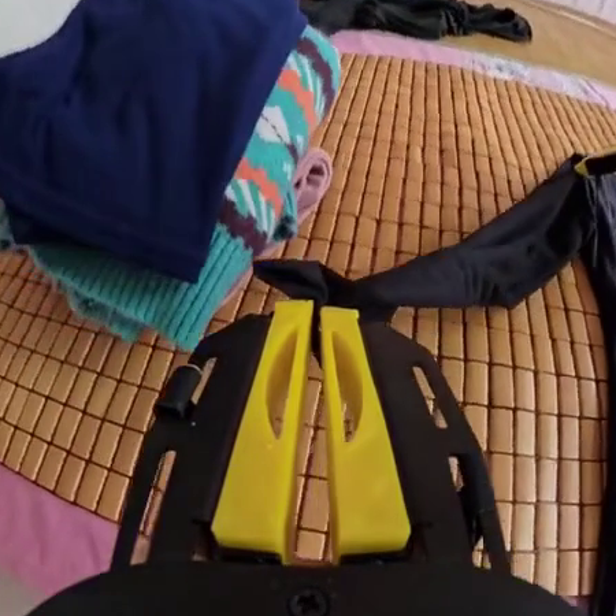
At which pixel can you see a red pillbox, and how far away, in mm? No red pillbox in view
Give me the range from the camera to pixel (78, 279). (Unit: mm) A rough figure will do. 255 millimetres
Point to a bamboo mat, then give the depth in mm. (470, 137), 500 millimetres
